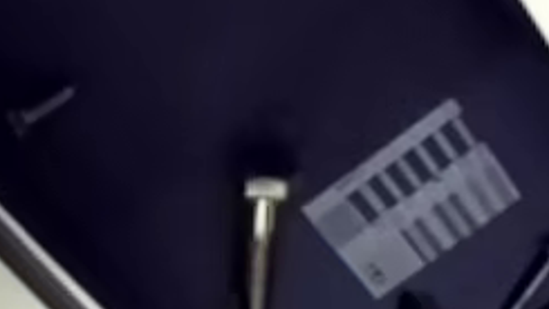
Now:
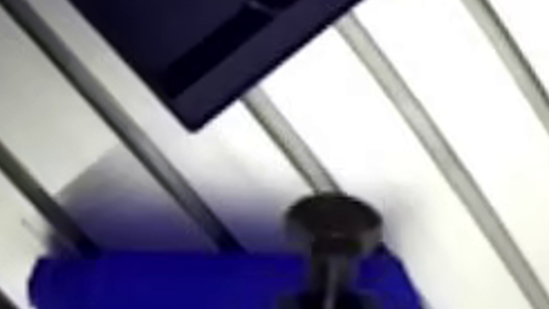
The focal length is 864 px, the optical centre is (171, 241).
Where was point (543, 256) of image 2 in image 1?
out of view
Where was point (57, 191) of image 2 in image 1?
out of view
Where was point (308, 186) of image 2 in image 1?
out of view
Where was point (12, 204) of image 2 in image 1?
out of view
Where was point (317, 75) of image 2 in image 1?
out of view
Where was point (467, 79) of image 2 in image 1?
out of view
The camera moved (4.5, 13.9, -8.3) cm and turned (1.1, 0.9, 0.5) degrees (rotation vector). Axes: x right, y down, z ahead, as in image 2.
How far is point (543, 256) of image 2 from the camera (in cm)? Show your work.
In image 1: out of view, so can't triangulate
Estimated depth ≈ 37.4 cm
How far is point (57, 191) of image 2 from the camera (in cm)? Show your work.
In image 1: out of view, so can't triangulate
Estimated depth ≈ 37.2 cm
